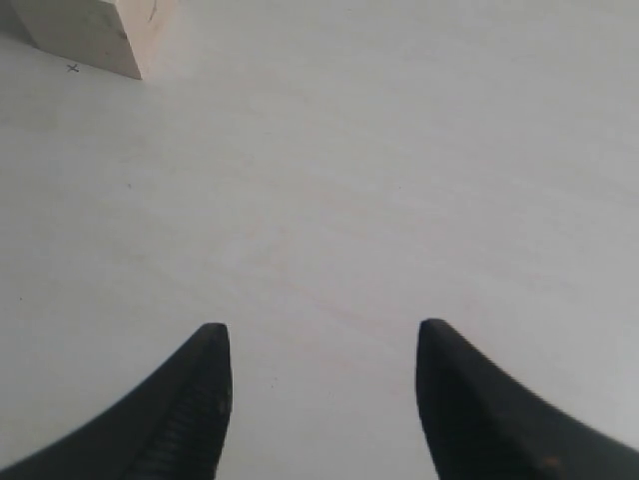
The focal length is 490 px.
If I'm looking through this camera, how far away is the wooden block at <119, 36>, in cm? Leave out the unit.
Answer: 33.0
